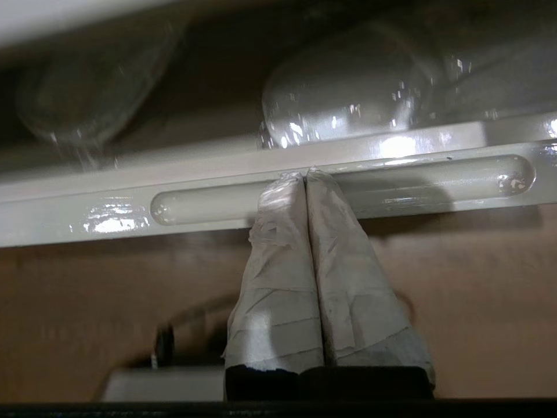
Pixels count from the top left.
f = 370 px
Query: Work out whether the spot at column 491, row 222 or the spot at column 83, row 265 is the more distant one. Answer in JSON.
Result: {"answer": "spot at column 83, row 265"}
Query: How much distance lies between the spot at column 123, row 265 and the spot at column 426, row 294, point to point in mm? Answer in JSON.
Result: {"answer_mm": 621}
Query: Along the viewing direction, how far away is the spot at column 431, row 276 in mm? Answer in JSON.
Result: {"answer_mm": 688}
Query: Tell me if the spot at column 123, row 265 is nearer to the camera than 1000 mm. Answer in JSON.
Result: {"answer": true}
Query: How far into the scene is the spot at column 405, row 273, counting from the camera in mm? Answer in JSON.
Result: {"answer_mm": 696}
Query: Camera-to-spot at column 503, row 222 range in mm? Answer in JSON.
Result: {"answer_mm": 658}
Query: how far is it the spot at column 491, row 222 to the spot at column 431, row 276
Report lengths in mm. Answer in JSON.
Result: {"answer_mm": 139}
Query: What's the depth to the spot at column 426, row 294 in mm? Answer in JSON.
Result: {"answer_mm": 698}
